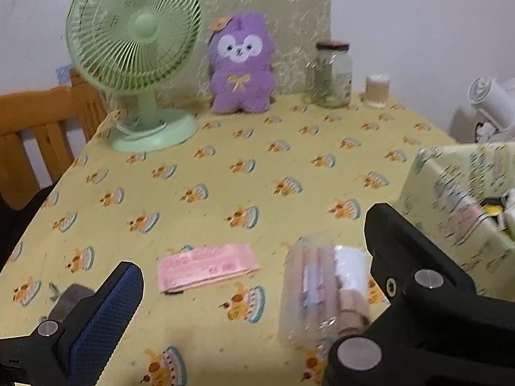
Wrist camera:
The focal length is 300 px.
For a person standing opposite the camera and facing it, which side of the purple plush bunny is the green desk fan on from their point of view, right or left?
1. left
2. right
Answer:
2
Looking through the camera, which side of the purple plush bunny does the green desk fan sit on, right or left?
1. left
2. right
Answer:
1
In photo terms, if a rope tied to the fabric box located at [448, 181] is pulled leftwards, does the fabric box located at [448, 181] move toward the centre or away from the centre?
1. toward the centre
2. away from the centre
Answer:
1
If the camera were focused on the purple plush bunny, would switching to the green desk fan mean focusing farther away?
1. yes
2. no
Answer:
2
